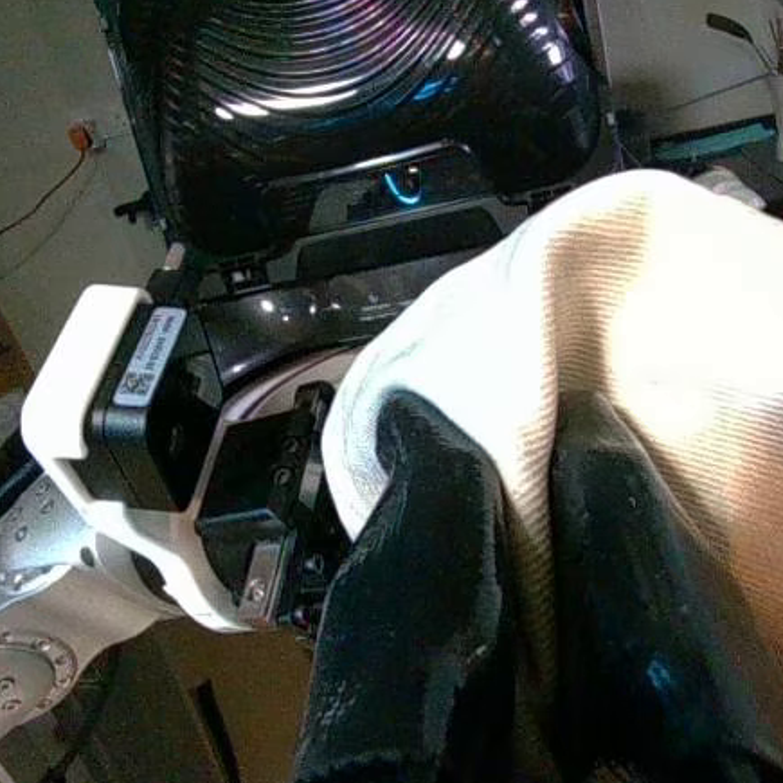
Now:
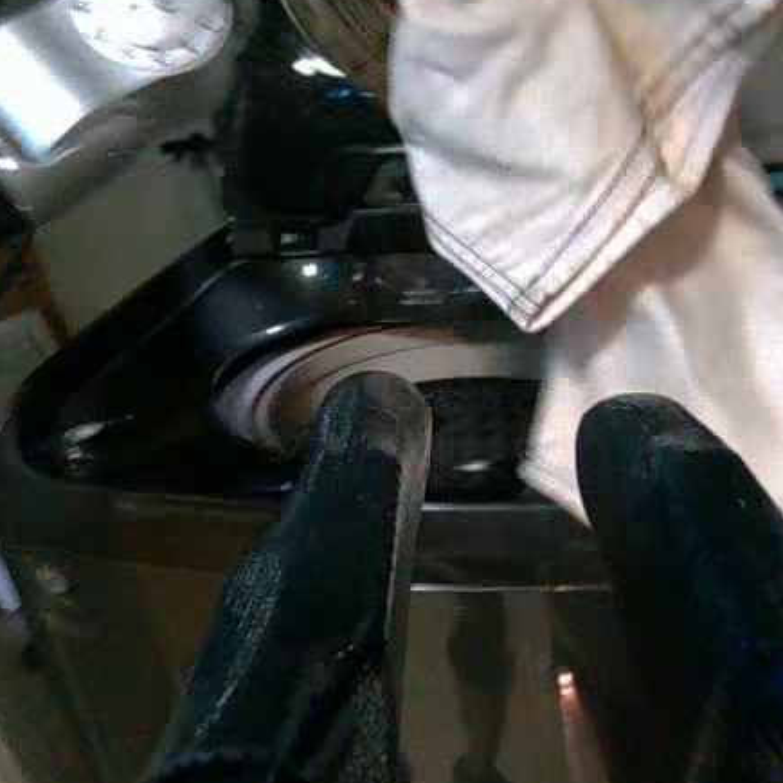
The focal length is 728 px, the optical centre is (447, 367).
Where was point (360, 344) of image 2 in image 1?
[327, 367]
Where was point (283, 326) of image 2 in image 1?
[247, 363]
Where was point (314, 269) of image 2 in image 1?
[270, 303]
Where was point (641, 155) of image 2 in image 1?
moved
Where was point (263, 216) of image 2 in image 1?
[213, 261]
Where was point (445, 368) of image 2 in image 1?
hidden
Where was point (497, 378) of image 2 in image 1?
hidden
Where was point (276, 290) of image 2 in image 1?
[237, 330]
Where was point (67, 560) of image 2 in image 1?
hidden
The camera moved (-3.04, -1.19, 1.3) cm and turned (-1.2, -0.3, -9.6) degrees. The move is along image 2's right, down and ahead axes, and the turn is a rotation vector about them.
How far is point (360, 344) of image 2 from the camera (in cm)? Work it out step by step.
Same point in image 1: (327, 367)
Lens distortion: small
Corrected for the turn = (327, 367) rotated by (1.2, 0.3, 9.6) degrees = (334, 332)
Parallax in x = 334 - 360 = -26 px
Pixels from centre = 334 - 447 = -113 px
Depth = (focal length * move right - pixels from centre * move ahead) / parallax = (728 * (-3.04) - (-113) * 1.3) / (-26) = (-2213.12 - (-146.9)) / (-26) = -2066.22 / (-26) = 79.5 cm
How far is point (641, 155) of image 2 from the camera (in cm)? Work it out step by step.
Same point in image 1: it moved, so can't triangulate
Estimated depth ≈ 23.9 cm
